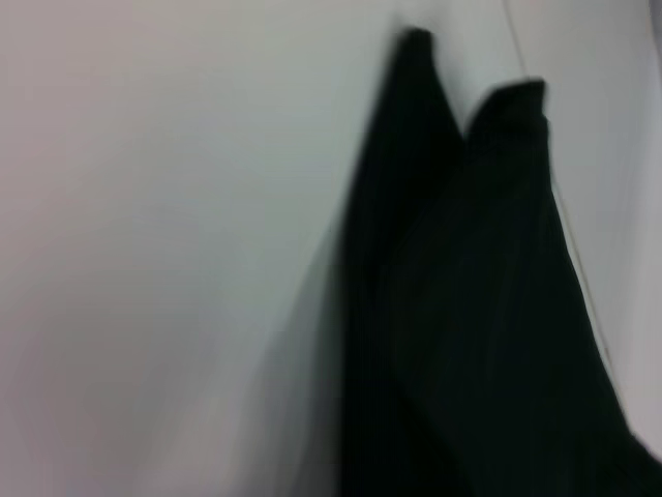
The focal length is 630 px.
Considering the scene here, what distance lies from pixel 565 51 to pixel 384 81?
283 mm

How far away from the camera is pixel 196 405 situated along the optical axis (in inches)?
6.00

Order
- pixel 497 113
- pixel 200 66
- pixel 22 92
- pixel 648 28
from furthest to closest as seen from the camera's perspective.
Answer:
1. pixel 648 28
2. pixel 497 113
3. pixel 200 66
4. pixel 22 92

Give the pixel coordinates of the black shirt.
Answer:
(465, 312)

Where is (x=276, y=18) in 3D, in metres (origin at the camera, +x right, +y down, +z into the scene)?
(-0.013, -0.066, 0.180)

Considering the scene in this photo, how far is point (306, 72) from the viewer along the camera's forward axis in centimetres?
19.3

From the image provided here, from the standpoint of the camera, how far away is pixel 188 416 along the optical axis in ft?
0.494

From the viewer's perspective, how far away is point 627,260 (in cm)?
65.6

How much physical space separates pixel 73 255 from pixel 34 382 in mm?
25

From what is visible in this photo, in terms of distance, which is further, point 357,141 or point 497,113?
point 497,113

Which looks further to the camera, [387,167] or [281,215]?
[387,167]

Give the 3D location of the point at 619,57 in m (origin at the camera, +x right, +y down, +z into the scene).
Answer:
(0.299, -0.197, 0.645)

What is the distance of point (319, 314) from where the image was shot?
0.196 m

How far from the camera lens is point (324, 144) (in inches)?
7.89

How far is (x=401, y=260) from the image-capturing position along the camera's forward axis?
0.236m

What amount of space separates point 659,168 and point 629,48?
0.256 metres

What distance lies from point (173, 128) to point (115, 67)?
19 mm

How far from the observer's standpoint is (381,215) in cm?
22.6
